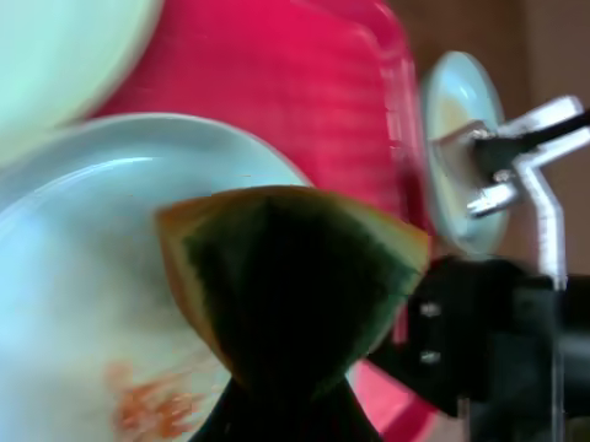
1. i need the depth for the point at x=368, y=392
254 millimeters
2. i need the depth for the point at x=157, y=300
152 millimeters
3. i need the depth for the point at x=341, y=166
247 millimeters
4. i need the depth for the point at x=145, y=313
149 millimeters
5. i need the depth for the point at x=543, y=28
628 millimeters
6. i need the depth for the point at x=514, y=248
498 millimeters
